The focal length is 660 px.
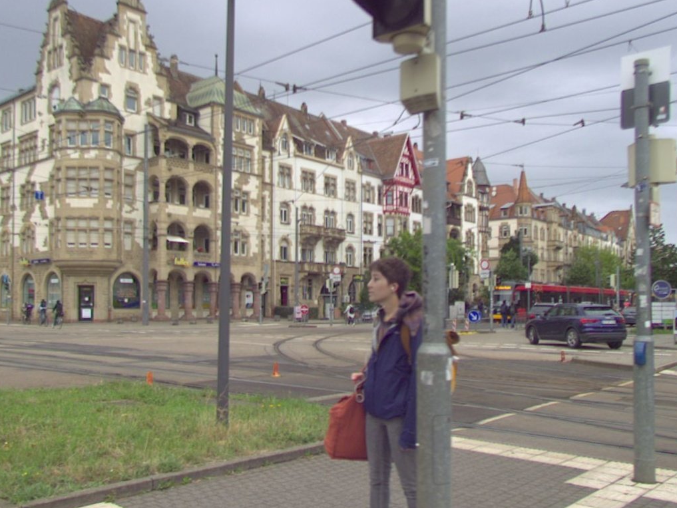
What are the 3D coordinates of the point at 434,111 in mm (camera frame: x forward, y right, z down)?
(3059, 427, -620)

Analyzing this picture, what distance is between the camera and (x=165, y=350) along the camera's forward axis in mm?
21883

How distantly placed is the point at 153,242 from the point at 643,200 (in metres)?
34.8

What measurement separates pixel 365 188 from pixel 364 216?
3.14 meters

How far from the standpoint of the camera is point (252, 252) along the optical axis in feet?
190

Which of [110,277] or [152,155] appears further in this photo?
[152,155]

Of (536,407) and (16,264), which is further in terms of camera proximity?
(16,264)

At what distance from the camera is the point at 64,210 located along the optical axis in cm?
4759

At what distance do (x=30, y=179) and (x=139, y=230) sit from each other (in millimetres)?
10378

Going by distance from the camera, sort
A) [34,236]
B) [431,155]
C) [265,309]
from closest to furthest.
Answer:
1. [431,155]
2. [34,236]
3. [265,309]

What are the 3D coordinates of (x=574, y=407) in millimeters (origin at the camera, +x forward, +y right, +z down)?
(10069, 3514, 2252)

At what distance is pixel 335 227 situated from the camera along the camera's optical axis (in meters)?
70.7

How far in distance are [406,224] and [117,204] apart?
129ft

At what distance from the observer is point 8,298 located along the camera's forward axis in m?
48.4

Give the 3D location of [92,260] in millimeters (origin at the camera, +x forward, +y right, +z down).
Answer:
(47494, -17964, 479)

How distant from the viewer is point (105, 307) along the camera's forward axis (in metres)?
48.7

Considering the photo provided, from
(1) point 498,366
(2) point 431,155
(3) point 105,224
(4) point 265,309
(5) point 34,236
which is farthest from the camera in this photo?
(4) point 265,309

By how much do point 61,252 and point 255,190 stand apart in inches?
706

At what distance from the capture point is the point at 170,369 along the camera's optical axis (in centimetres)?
1543

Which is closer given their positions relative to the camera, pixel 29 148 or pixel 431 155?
pixel 431 155

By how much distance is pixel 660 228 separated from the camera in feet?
128

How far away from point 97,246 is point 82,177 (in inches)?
345

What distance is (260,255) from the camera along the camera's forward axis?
193 ft
